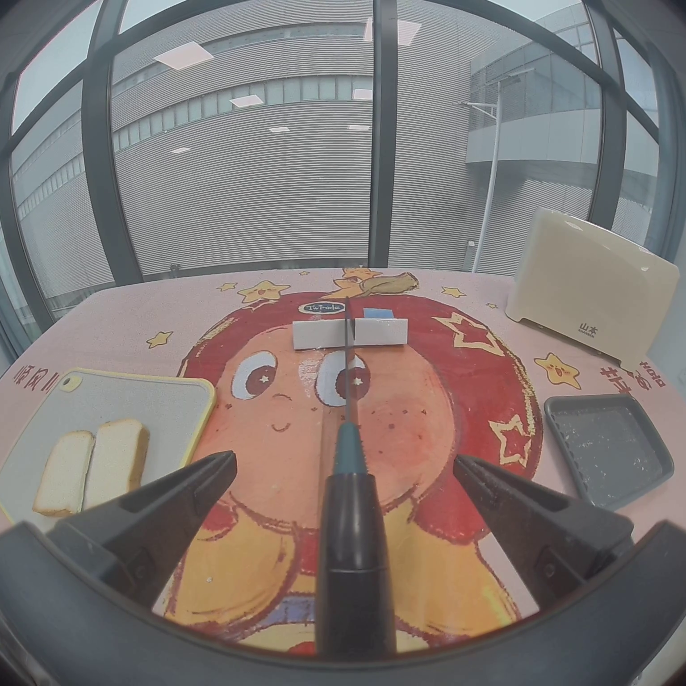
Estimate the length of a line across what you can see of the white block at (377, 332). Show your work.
Actual span ≈ 5.3 cm
Opposite edges: (355, 332), (407, 332)
Span in pixels = 407 − 355 = 52 px
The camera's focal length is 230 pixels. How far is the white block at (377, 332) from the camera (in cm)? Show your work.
Distance = focal length × actual span / span in pixels = 230 × 5.3 / 52 = 23.4 cm
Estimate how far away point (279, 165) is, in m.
0.877
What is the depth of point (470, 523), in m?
0.104
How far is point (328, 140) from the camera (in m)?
0.817
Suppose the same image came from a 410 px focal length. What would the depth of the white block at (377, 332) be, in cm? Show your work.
Distance = focal length × actual span / span in pixels = 410 × 5.3 / 52 = 41.8 cm
